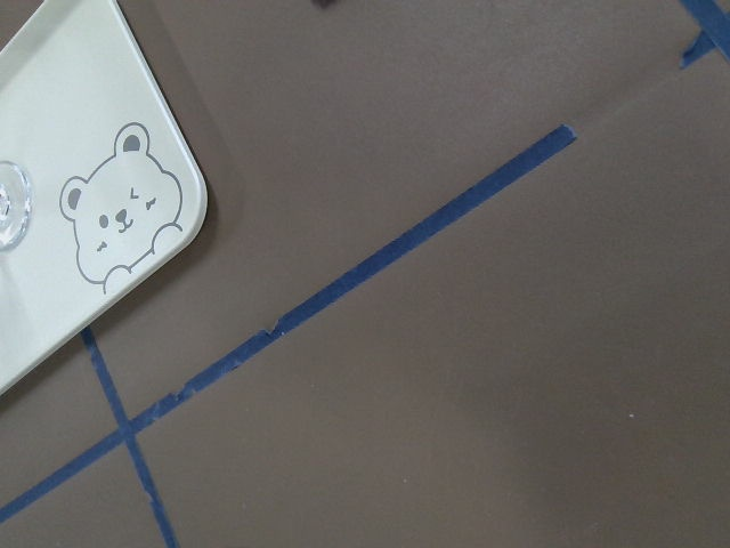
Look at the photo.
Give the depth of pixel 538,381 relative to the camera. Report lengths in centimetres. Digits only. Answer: 25.1
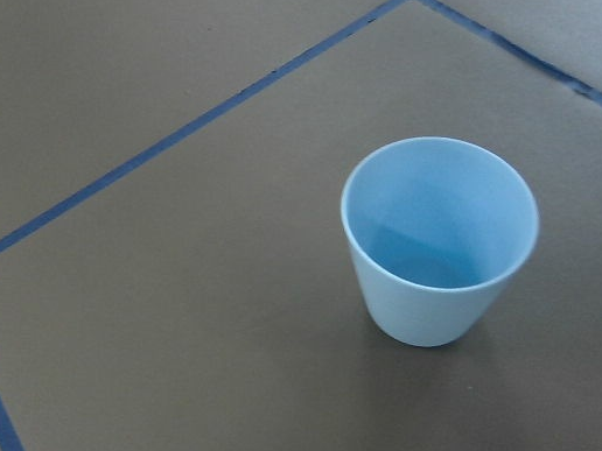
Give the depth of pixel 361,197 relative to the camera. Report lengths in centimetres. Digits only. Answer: 25.1
